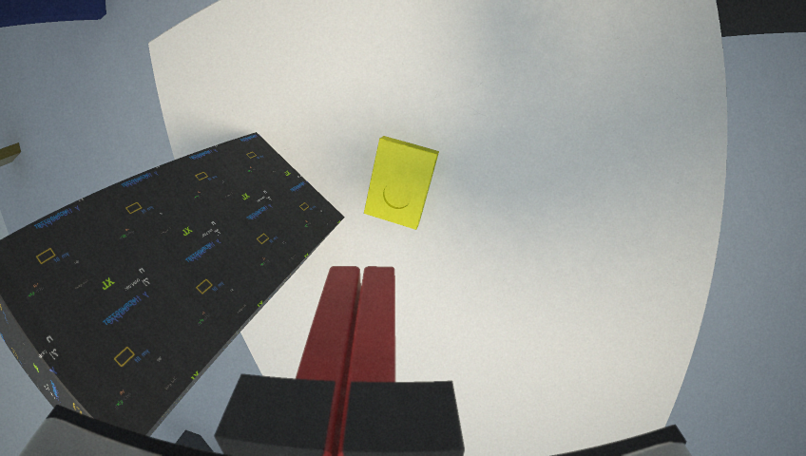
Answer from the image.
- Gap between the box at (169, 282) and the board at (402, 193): 2.3cm
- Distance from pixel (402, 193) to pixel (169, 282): 17.9cm
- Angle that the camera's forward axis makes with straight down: 27 deg
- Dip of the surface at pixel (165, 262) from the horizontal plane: 90 deg
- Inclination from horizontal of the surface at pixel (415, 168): 0 deg
